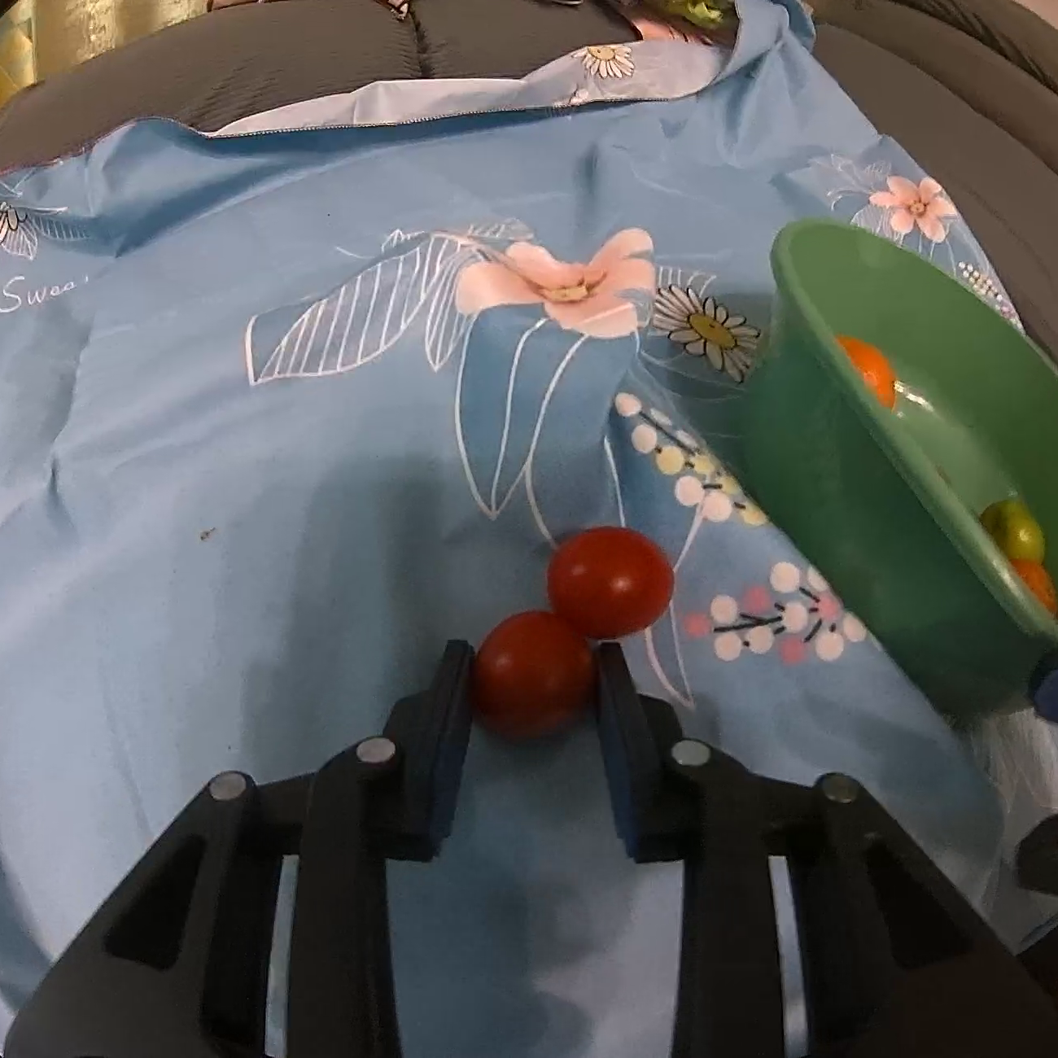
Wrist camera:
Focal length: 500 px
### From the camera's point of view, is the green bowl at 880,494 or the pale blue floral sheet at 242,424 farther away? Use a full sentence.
Comparing the pale blue floral sheet at 242,424 with the green bowl at 880,494, the object at greater depth is the pale blue floral sheet.

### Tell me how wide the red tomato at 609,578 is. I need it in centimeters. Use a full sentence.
A grasp on the red tomato at 609,578 requires a jaw opening of about 3.0 centimeters.

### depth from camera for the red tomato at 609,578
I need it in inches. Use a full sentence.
Along the camera's viewing axis, the red tomato at 609,578 is 4.5 inches out.

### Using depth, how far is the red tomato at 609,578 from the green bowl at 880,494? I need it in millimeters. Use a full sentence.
distance from the red tomato at 609,578 to the green bowl at 880,494 is roughly 65 millimeters

